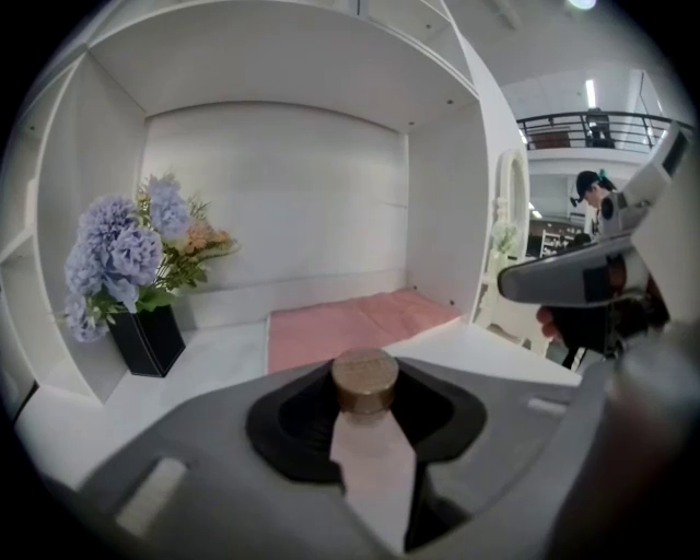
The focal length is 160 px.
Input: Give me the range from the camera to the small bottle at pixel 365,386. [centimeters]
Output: Maybe 7.8 centimeters.
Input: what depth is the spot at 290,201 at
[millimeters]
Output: 327 millimeters.
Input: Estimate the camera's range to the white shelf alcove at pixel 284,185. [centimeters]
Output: Roughly 31.3 centimeters.
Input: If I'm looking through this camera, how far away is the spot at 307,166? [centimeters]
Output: 32.3 centimeters, roughly.
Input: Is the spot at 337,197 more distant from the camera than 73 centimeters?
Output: no
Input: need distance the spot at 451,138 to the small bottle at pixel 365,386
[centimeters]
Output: Close to 48.9 centimeters.
